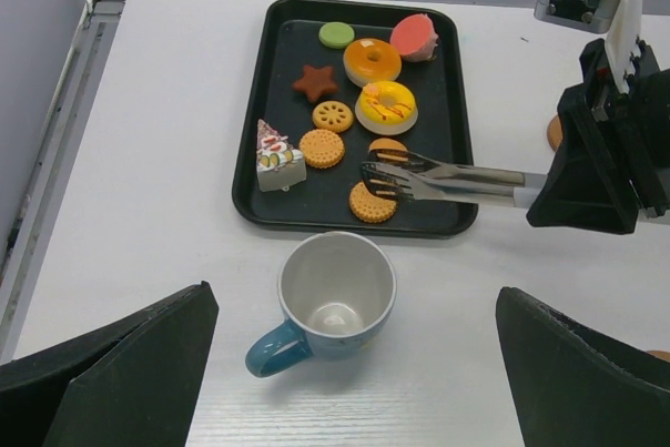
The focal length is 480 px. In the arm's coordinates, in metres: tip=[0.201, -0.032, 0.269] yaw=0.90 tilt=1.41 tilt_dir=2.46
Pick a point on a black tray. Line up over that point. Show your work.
Black tray: pixel (308, 207)
Spot straight below the gripper: (340, 428)
Gap right in the picture ≈ -0.040 m
Gap up in the picture ≈ 0.208 m
Picture right, in the arm's axes = (cos(yaw), sin(yaw)) = (cos(0.90), sin(0.90)) = (0.622, 0.783)
Picture up, in the arm's axes = (-sin(yaw), cos(yaw)) = (-0.783, 0.622)
Move = gap right × picture right + gap up × picture up = -0.040 × (0.622, 0.783) + 0.208 × (-0.783, 0.622) = (-0.188, 0.098) m
New position = tip + move = (0.201, -0.032) + (-0.188, 0.098) = (0.013, 0.066) m
Length of the move = √((-0.188)² + 0.098²) = 0.212 m
Lined up before moving (within 0.02 m)? 0.212 ≥ 0.02, so no
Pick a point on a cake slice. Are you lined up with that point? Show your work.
Cake slice: pixel (278, 164)
Spot straight below the gripper: (340, 428)
Gap right in the picture ≈ -0.069 m
Gap up in the picture ≈ 0.232 m
Picture right, in the arm's axes = (cos(yaw), sin(yaw)) = (cos(0.90), sin(0.90)) = (0.622, 0.783)
Picture up, in the arm's axes = (-sin(yaw), cos(yaw)) = (-0.783, 0.622)
Move = gap right × picture right + gap up × picture up = -0.069 × (0.622, 0.783) + 0.232 × (-0.783, 0.622) = (-0.225, 0.090) m
New position = tip + move = (0.201, -0.032) + (-0.225, 0.090) = (-0.024, 0.058) m
Length of the move = √((-0.225)² + 0.090²) = 0.242 m
Lined up (within 0.02 m)? 0.242 ≥ 0.02, so no
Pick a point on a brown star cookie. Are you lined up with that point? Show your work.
Brown star cookie: pixel (315, 83)
Spot straight below the gripper: (340, 428)
Gap right in the picture ≈ -0.044 m
Gap up in the picture ≈ 0.368 m
Picture right, in the arm's axes = (cos(yaw), sin(yaw)) = (cos(0.90), sin(0.90)) = (0.622, 0.783)
Picture up, in the arm's axes = (-sin(yaw), cos(yaw)) = (-0.783, 0.622)
Move = gap right × picture right + gap up × picture up = -0.044 × (0.622, 0.783) + 0.368 × (-0.783, 0.622) = (-0.316, 0.194) m
New position = tip + move = (0.201, -0.032) + (-0.316, 0.194) = (-0.115, 0.162) m
Length of the move = √((-0.316)² + 0.194²) = 0.371 m
Lined up (within 0.02 m)? 0.371 ≥ 0.02, so no
